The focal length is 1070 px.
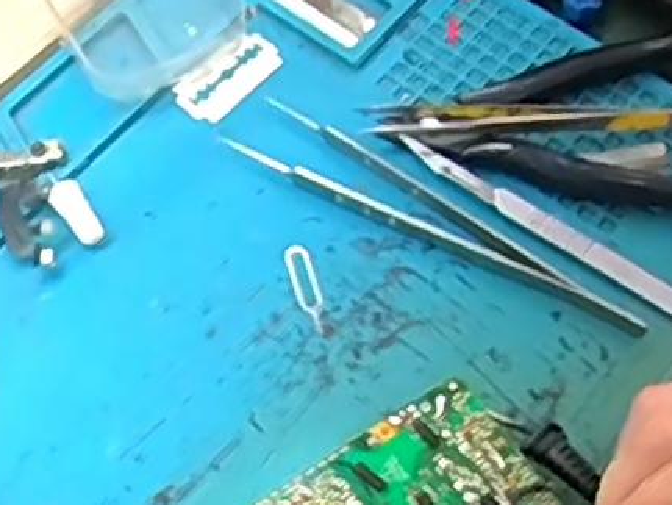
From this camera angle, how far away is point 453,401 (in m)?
0.319

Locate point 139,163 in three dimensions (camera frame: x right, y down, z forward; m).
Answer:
(-0.070, -0.031, 0.381)

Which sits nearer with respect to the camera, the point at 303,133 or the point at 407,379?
the point at 407,379

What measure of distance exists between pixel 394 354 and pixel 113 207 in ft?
0.362

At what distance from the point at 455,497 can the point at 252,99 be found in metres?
0.169

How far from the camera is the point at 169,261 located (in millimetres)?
367

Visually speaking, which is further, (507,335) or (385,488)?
(507,335)

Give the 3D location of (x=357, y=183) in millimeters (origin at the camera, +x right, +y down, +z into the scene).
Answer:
(7, -24, 377)

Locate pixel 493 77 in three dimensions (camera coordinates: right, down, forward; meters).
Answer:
(0.059, -0.065, 0.403)

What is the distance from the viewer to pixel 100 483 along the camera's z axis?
1.074 ft

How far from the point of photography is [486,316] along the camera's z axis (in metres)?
0.357

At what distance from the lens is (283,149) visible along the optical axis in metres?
0.383

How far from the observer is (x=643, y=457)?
0.268 metres

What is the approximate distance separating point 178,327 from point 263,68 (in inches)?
4.26

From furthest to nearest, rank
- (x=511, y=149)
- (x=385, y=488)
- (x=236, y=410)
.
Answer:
(x=511, y=149) → (x=236, y=410) → (x=385, y=488)

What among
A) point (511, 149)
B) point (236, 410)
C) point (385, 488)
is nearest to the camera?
point (385, 488)

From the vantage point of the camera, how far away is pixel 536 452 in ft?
1.040

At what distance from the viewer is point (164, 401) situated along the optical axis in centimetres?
34.0

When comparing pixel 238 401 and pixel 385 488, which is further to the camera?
pixel 238 401

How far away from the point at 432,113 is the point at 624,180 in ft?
0.236

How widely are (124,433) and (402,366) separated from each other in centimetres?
9.2

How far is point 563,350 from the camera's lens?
351mm

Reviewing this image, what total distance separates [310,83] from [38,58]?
0.334ft
